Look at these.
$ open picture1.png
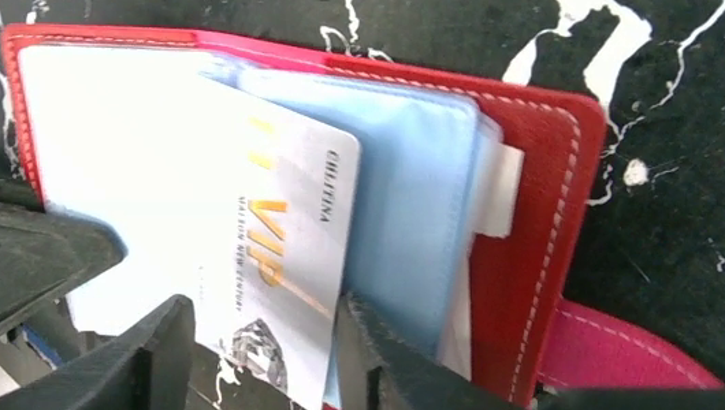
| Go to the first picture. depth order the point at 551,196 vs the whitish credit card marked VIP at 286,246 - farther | whitish credit card marked VIP at 286,246 |
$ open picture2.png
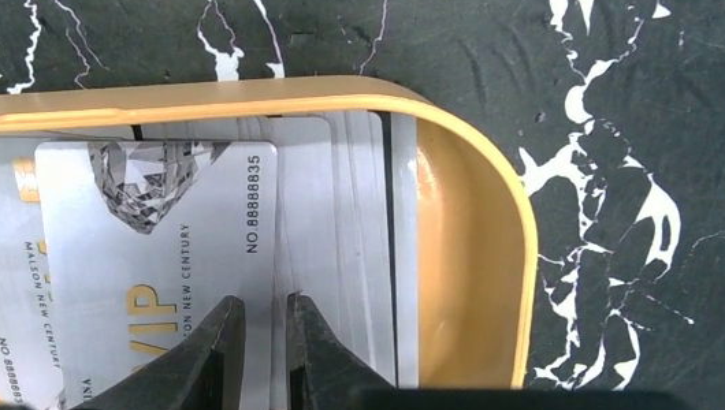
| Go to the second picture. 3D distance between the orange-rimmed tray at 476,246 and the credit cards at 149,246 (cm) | 8.2 |
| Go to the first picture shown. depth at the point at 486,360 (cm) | 13.6 |
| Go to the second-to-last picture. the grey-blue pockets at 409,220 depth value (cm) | 12.7 |
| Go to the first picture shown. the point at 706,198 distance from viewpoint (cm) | 10.5 |
